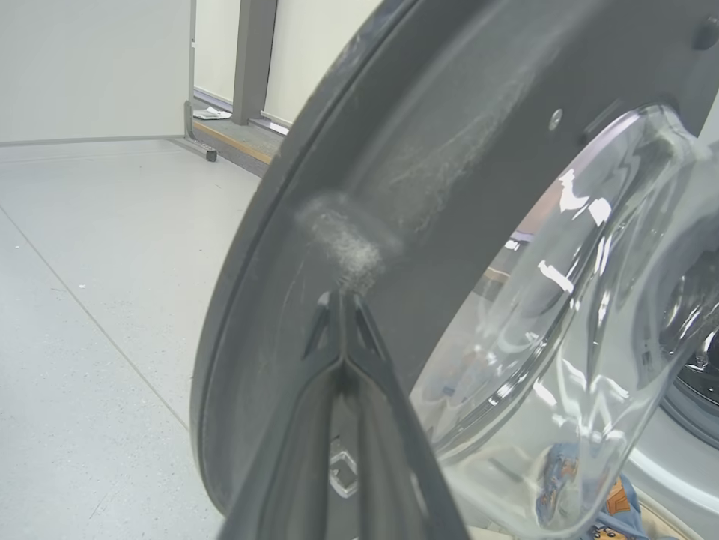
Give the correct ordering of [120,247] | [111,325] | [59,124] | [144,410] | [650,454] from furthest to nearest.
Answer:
[59,124], [120,247], [111,325], [144,410], [650,454]

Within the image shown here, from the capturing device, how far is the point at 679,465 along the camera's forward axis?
0.474 meters

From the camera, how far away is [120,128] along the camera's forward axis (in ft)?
4.829

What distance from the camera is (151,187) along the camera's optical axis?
1337mm

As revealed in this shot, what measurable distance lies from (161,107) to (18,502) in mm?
1513

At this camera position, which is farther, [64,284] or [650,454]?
[64,284]

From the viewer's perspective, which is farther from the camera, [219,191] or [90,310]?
[219,191]

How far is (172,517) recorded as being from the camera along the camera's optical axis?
0.505 m

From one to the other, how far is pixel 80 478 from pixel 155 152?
150.0 centimetres

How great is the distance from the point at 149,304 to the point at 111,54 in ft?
3.595

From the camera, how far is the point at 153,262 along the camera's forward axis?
3.182 ft

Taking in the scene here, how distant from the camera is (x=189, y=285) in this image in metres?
0.931

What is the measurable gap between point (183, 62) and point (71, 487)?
155.5 cm

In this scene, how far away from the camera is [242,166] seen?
5.571 ft

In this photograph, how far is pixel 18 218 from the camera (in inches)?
38.75

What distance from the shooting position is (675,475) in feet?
1.573

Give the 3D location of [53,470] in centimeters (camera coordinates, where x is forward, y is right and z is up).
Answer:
(51.4, -44.8, -29.4)

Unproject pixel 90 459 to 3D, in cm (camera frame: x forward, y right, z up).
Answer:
(54.1, -40.9, -28.8)

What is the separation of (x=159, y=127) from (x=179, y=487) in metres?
1.525

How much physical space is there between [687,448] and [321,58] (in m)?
1.792

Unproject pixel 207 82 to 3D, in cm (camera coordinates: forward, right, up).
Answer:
(204.9, -87.4, 107.4)

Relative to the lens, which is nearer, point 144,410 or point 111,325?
point 144,410

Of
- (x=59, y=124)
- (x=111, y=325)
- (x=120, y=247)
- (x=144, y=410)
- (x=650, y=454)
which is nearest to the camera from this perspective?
(x=650, y=454)
